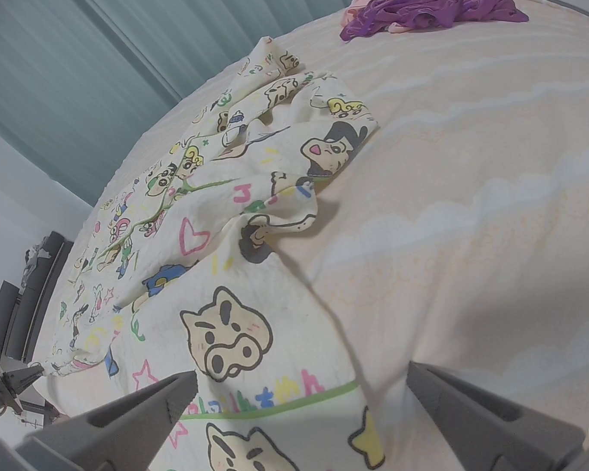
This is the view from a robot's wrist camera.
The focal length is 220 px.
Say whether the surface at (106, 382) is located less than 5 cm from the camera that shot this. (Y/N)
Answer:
N.
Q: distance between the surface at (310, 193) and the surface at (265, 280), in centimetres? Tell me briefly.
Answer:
Around 5.3 cm.
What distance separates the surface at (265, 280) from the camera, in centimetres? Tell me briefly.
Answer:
Around 9.1 cm.
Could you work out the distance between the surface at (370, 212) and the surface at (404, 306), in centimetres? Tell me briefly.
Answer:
Estimated: 5.0 cm.
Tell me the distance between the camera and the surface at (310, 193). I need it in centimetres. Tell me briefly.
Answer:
Depth: 11.7 cm.
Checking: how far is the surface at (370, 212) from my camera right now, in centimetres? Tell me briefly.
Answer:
10.8 cm or so.
